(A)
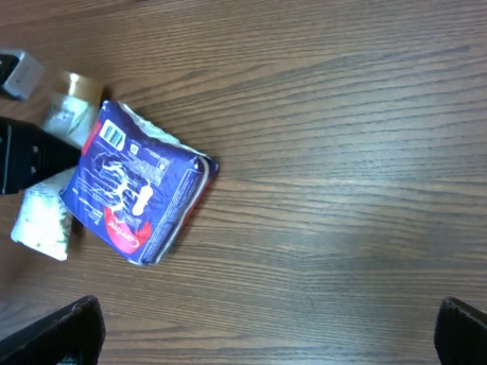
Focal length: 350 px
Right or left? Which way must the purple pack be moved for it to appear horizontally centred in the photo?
right
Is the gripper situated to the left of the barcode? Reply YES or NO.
NO
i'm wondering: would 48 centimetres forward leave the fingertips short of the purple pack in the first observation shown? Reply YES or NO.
NO
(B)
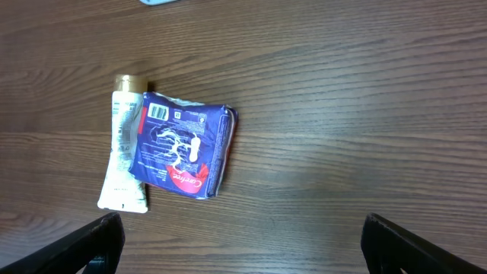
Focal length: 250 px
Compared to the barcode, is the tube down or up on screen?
down
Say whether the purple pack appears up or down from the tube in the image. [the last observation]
up
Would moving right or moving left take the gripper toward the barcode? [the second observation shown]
left
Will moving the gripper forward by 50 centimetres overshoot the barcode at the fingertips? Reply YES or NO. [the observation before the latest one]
YES
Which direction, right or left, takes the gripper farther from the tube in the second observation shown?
right
